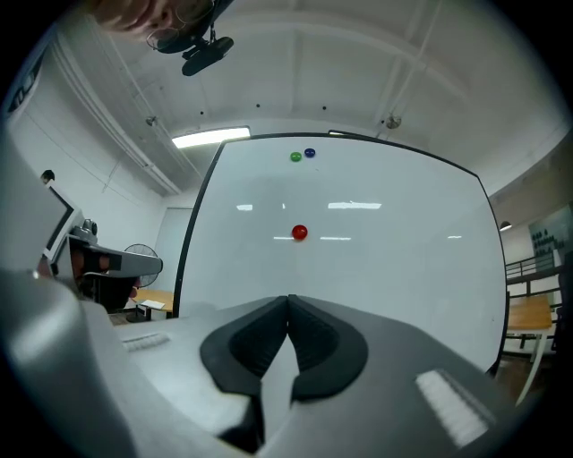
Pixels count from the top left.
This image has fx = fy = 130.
**the depth at the red magnet at (298, 233)?
A) 468 millimetres
B) 255 millimetres**
B

**Estimate the camera's range to the green magnet at (295, 156).
A) 476 millimetres
B) 219 millimetres
C) 149 millimetres
D) 323 millimetres**
D

**Please report the distance between the lens and the point at (380, 249).
A) 84 millimetres
B) 50 millimetres
C) 141 millimetres
D) 236 millimetres**
D

**Can you tell how far the point at (228, 182) is from the camera?
A) 743 millimetres
B) 323 millimetres
C) 490 millimetres
D) 1127 millimetres**
B

**I want to know how far the red magnet at (298, 233) is from the green magnet at (295, 156).
A) 770 millimetres
B) 107 millimetres
C) 399 millimetres
D) 207 millimetres**
D

**I'm checking: the point at (286, 282) further than 100 millimetres from the camera?
A) No
B) Yes**
B

**How long would a straight line from the point at (228, 182) to the point at (286, 282) be?
A) 571 millimetres
B) 276 millimetres**
B

**How far back from the lens is the point at (220, 304)?
A) 225 millimetres
B) 493 millimetres
C) 1079 millimetres**
A

